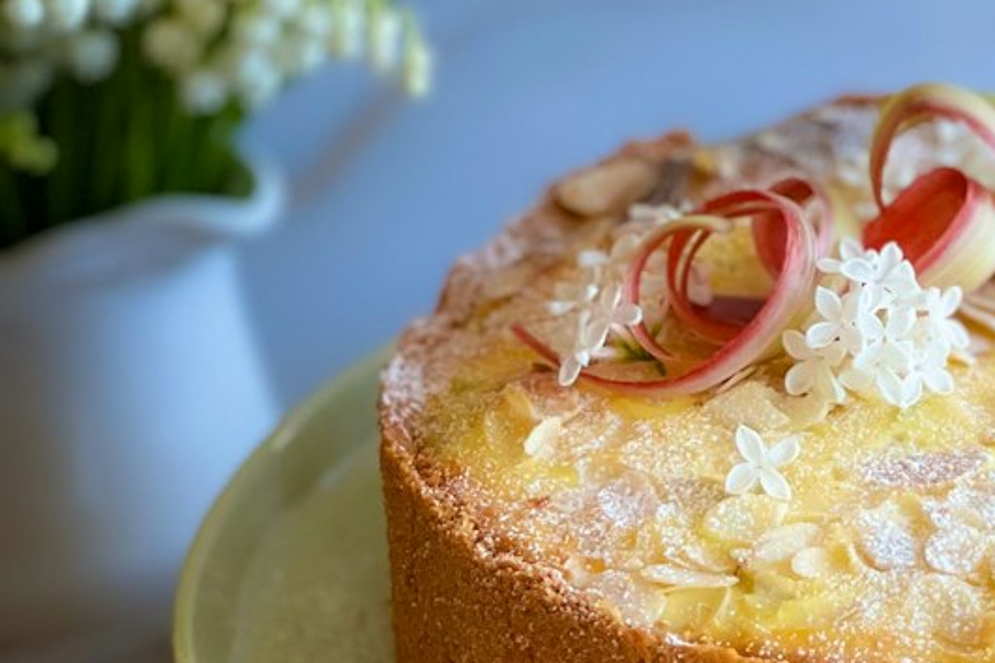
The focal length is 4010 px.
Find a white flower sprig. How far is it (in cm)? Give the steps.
Pixel: (876, 334)
Endpoints: (787, 375), (960, 293)
Apparent span = √((960 - 787)² + (375 - 293)²) = 191 px
Physical span ≈ 3.7 cm
Distance from the camera = focal length · physical span / apparent span = 4010 · 3.7 / 191 = 77.7 cm
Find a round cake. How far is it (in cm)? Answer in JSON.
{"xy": [973, 536], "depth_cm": 74.9}
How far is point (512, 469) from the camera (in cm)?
78.0
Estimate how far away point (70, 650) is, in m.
1.002
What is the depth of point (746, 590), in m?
0.741
